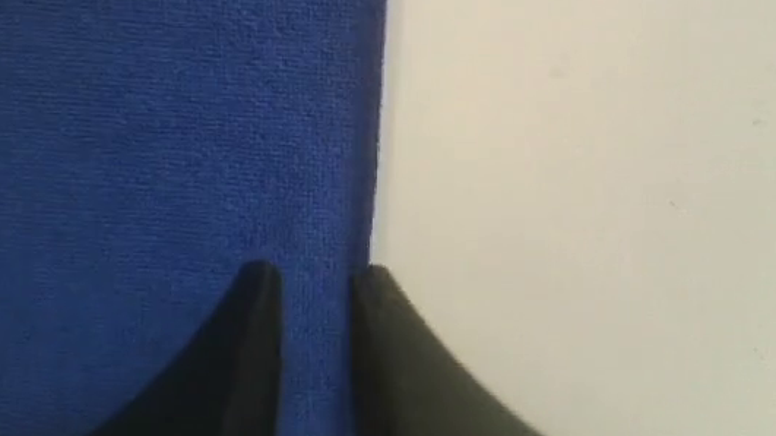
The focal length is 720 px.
For alignment with the blue towel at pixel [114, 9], is a left correction of the hand required?
Yep
How far does the camera sit from the blue towel? Reply in plain English.
Somewhere near 15.4 cm.
up/down in my cam frame to face the blue towel
Reply in plain English.
Shift up, then it points at the blue towel.
